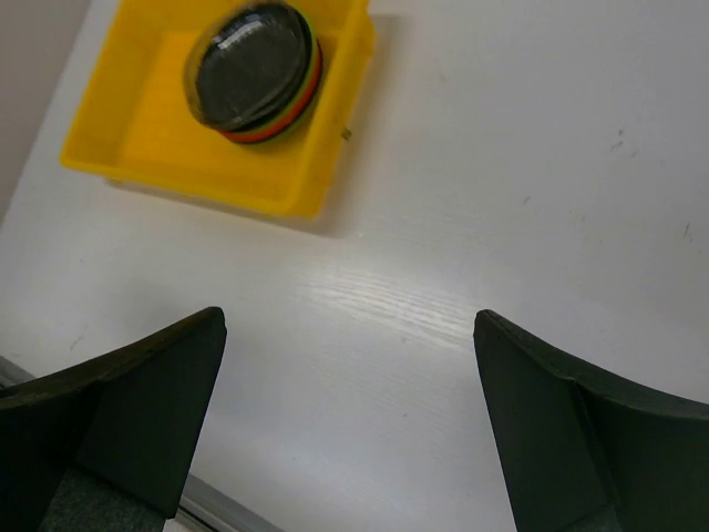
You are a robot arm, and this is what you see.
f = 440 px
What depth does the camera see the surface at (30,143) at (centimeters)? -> The depth is 68 cm.
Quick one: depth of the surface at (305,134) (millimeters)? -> 472 mm or so.
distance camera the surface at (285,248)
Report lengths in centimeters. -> Its depth is about 45 cm.
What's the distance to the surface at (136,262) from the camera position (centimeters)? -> It's 53 cm away.
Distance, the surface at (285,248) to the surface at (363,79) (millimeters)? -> ~198 mm
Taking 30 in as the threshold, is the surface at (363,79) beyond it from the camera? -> no
